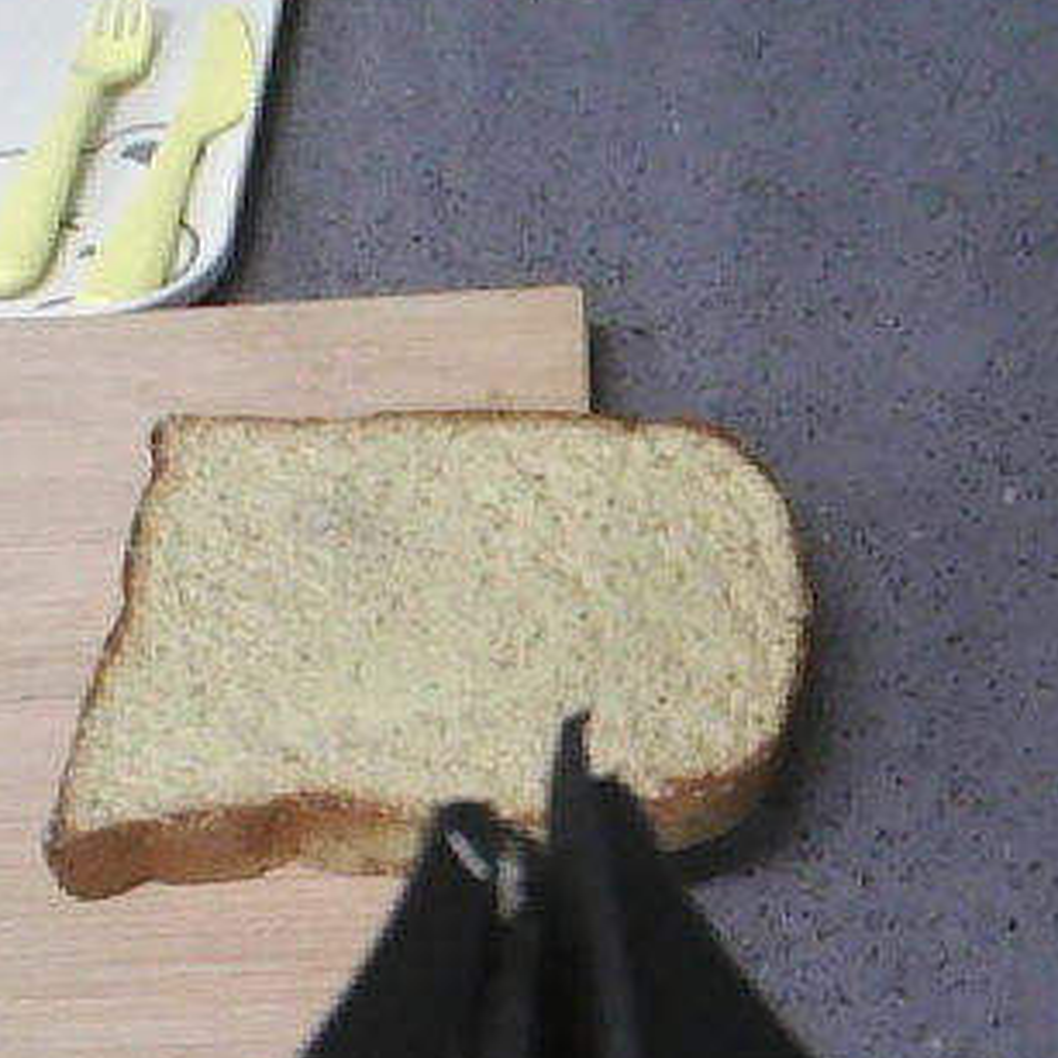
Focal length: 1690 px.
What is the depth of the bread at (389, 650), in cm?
33.4
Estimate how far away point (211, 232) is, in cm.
48.6
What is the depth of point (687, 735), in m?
0.313
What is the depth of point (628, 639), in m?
0.330
